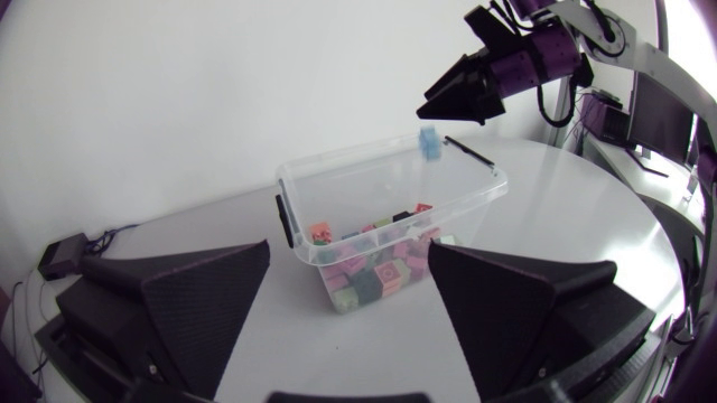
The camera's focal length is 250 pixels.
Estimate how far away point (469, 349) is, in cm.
6.8
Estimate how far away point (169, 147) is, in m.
0.488
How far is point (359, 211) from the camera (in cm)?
44.0
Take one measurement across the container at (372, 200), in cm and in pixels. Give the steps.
True size ≈ 22.6 cm
Edge pixels: (374, 142), (420, 279)
Size in the image = √((420 - 374)² + (279 - 142)²) = 145 px
